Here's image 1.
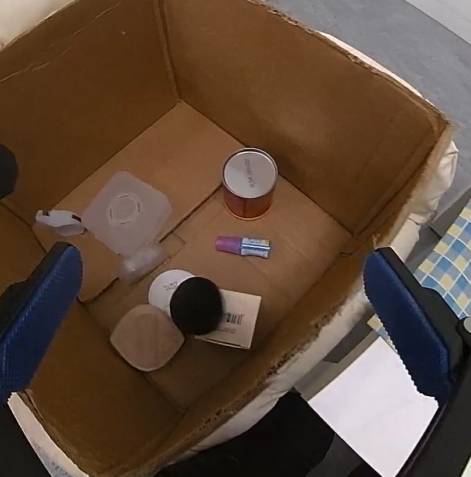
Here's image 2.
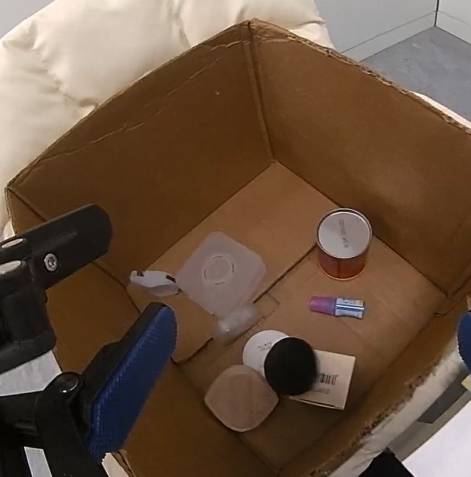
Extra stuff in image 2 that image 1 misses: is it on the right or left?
left
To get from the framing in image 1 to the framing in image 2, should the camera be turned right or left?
left
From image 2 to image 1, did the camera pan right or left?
right
